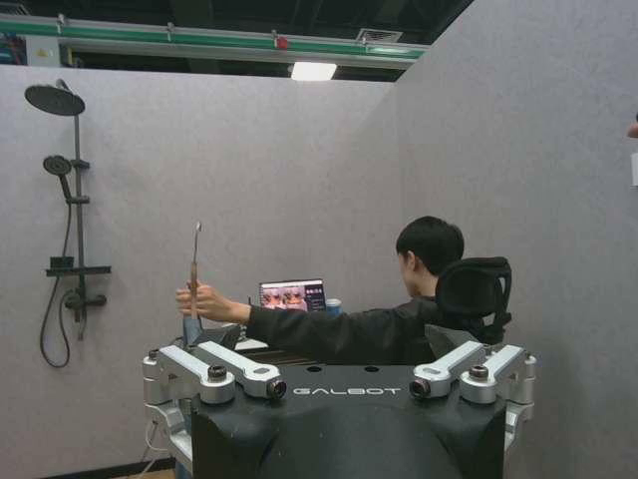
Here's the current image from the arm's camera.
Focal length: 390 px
depth difference (the point at (70, 223) farther than the point at (534, 430)):
0.62 meters
depth difference (the point at (396, 36) farther than the point at (62, 297)):
2.54 meters
depth difference (the point at (54, 230) farther than the point at (320, 320)):
1.04 meters
the point at (206, 76) depth estimate:
2.22 meters
d(the point at (62, 297), the point at (206, 76)):
1.43 meters
the point at (534, 430) ↔ the point at (70, 223) distance:
2.33 meters
